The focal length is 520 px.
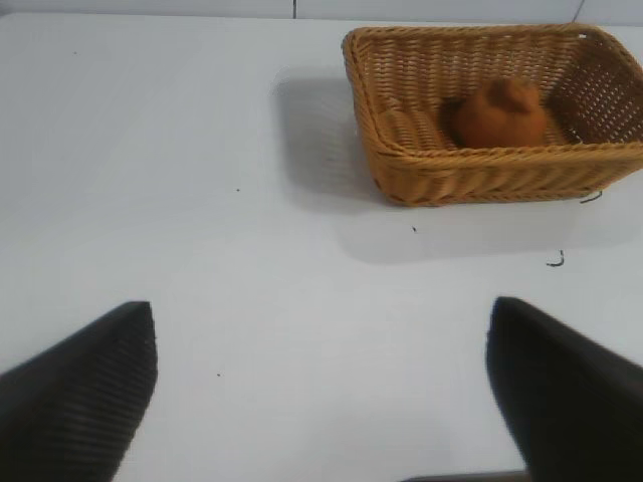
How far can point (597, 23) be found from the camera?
2.337 ft

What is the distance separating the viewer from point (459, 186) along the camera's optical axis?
0.441 m

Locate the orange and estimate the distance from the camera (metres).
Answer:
(498,113), 0.474 metres

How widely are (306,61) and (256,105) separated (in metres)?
0.100

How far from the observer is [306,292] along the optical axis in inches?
16.31

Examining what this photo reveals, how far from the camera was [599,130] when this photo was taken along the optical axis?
20.25 inches

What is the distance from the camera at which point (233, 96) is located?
1.854 feet

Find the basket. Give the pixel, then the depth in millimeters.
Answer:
(482, 170), 415 millimeters

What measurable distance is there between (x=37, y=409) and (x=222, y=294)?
0.335m

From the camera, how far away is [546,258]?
45.1 centimetres

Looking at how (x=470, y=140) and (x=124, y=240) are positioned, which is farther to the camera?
(x=470, y=140)

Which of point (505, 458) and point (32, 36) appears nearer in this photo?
point (505, 458)

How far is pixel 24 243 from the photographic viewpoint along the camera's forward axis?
0.426 metres

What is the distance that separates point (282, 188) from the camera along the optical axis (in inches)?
19.10

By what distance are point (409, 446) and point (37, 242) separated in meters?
0.331

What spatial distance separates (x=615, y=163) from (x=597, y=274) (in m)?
0.095

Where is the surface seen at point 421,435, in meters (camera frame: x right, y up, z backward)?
(0.063, -0.141, -0.353)

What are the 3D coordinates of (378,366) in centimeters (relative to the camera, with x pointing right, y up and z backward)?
(3.7, -10.1, -38.1)
